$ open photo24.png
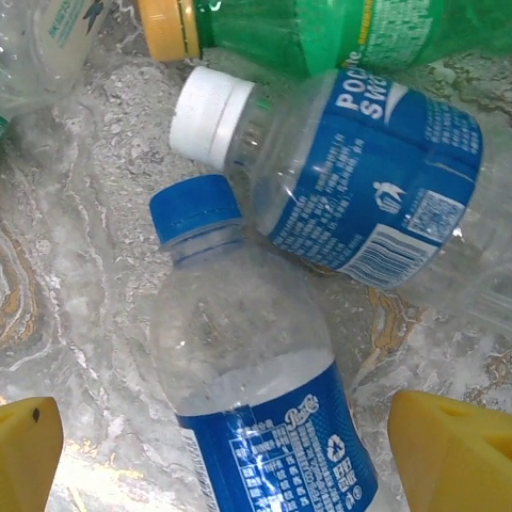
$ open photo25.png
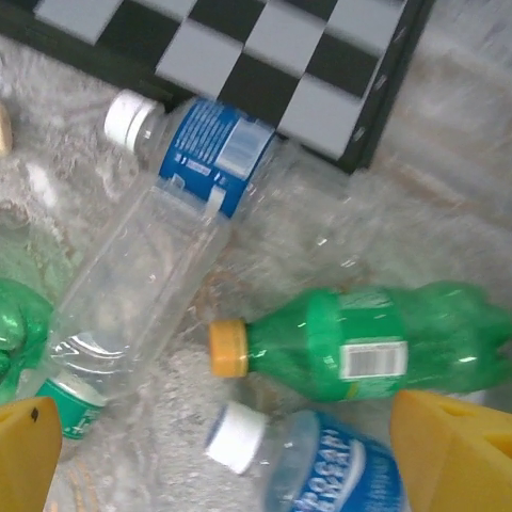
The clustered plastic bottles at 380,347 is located 0.131m from the end effector's fingertips.
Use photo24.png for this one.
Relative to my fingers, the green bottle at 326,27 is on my right.
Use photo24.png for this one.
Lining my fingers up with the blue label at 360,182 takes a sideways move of 0.036m right.
